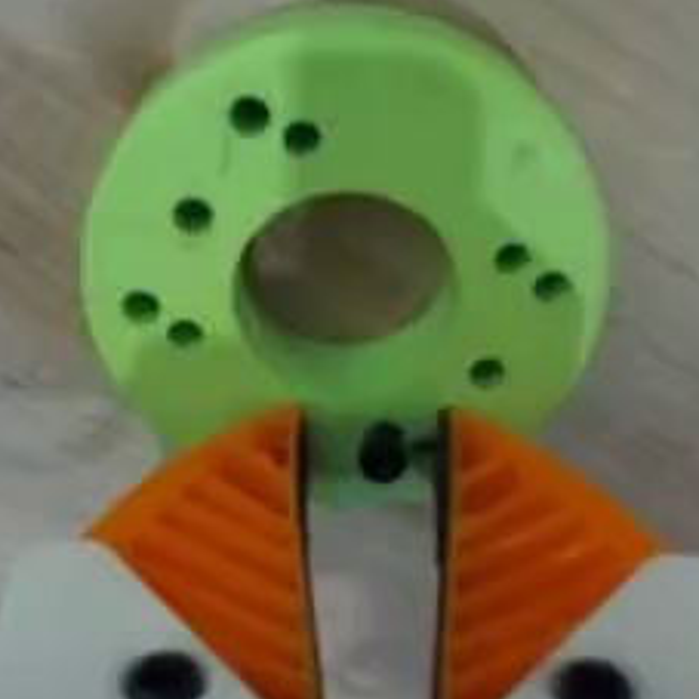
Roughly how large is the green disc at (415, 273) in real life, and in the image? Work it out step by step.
Real size ~ 8.6 cm
Edges: (110, 165), (595, 337)
Size in the image = sqrt((595 - 110)**2 + (337 - 165)**2) = 515 px
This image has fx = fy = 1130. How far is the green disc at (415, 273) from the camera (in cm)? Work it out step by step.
Distance = focal length * real size / size in the image = 1130 * 8.6 / 515 = 18.9 cm
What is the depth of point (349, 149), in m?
0.187
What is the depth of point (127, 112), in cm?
19.1
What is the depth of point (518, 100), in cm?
19.1
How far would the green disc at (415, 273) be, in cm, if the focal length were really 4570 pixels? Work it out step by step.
Distance = focal length * real size / size in the image = 4570 * 8.6 / 515 = 76.3 cm
